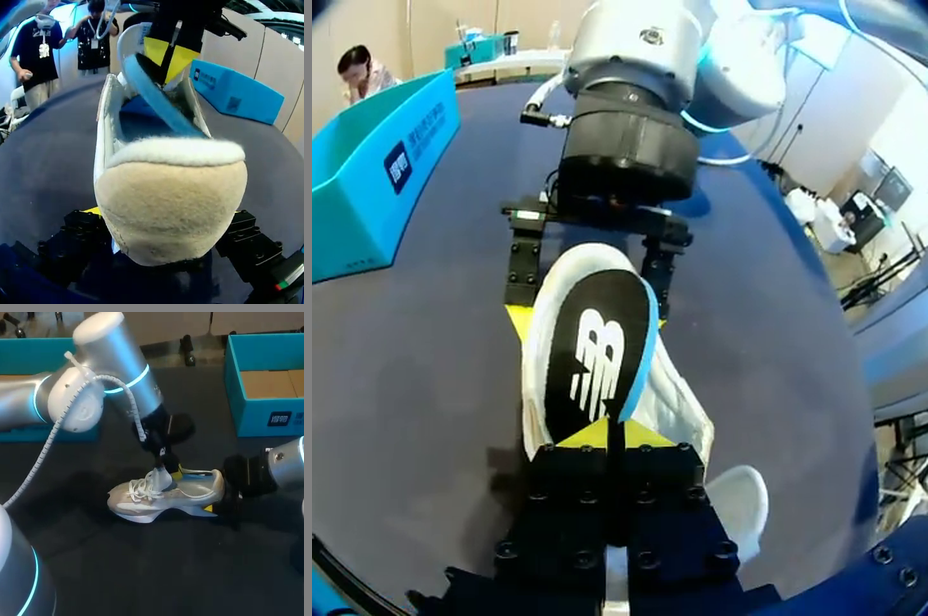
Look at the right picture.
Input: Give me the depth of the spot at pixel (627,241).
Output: 0.304 m.
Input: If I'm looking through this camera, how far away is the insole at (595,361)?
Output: 0.117 m.
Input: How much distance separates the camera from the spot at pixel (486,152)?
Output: 0.351 m.
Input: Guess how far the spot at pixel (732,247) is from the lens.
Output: 0.337 m.
